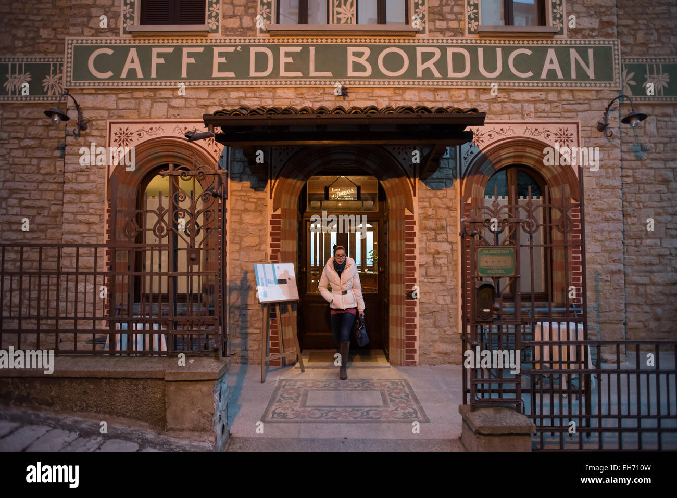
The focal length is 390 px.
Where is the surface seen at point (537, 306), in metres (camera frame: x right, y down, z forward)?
(3.40, 0.98, 6.70)

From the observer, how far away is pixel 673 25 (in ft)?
23.5

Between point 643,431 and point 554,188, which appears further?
point 554,188

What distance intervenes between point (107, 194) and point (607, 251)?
28.2ft

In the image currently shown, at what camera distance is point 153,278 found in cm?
717

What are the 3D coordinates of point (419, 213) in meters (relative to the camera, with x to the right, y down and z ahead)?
(1.39, -0.61, 6.73)

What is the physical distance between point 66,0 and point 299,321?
289 inches

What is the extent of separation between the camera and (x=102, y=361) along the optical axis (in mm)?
3779

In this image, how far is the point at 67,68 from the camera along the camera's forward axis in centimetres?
680

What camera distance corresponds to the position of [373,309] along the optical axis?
786 centimetres

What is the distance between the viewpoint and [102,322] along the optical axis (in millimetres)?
6137

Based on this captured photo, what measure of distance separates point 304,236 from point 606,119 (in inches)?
225

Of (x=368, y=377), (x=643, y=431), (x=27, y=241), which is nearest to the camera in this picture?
(x=643, y=431)

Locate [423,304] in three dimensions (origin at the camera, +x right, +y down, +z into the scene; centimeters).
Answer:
(144, 94, 665)

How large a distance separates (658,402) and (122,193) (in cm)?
760

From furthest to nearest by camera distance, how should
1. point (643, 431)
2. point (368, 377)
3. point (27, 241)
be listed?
point (27, 241)
point (368, 377)
point (643, 431)

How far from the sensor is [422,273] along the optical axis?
6680mm

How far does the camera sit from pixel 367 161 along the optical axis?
680 centimetres

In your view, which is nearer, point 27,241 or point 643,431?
point 643,431

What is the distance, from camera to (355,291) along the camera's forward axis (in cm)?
592

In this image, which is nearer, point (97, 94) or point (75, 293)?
point (75, 293)

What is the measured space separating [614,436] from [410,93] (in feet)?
18.3

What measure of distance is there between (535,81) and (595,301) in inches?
154
